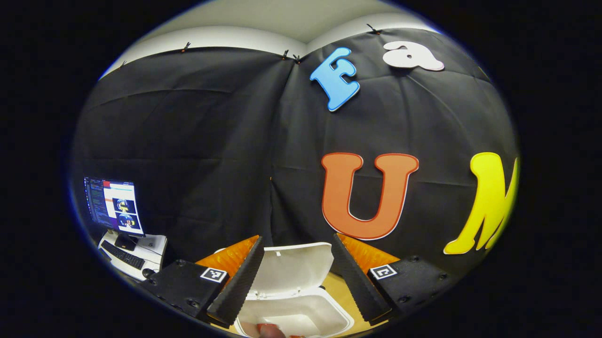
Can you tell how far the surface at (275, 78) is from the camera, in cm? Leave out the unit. 64.2
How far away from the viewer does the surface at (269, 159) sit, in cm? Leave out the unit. 68.1
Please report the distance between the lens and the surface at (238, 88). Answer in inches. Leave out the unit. 22.7
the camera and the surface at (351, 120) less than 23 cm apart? nope
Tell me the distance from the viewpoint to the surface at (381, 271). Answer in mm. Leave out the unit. 60
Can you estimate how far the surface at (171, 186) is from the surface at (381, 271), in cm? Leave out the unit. 77.4
